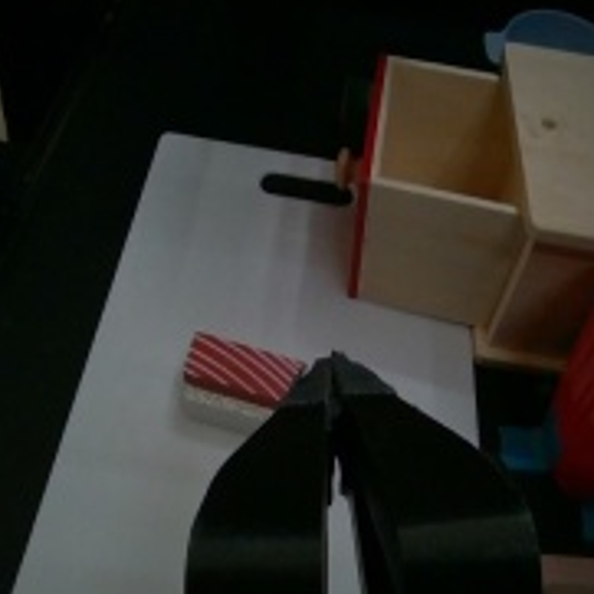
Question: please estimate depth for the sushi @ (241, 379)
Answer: 13.3 inches

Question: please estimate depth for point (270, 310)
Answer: 15.5 inches

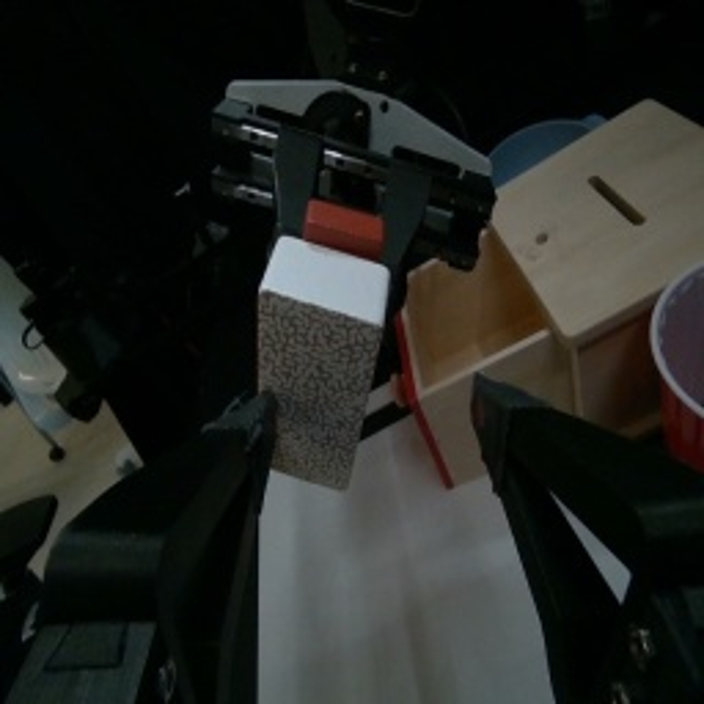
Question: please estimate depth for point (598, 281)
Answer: 10.9 inches

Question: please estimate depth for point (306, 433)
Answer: 6.0 inches

